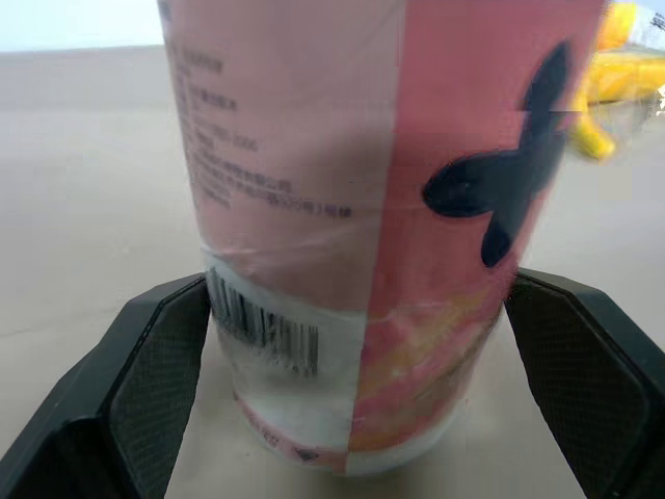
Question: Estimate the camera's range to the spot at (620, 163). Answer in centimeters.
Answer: 23.0 cm

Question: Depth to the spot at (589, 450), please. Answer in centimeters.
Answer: 6.6 cm

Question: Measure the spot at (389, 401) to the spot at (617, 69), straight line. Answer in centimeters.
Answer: 34.4 cm

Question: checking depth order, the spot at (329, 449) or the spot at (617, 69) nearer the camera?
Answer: the spot at (329, 449)

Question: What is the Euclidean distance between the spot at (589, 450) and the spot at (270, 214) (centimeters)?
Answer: 6.4 cm

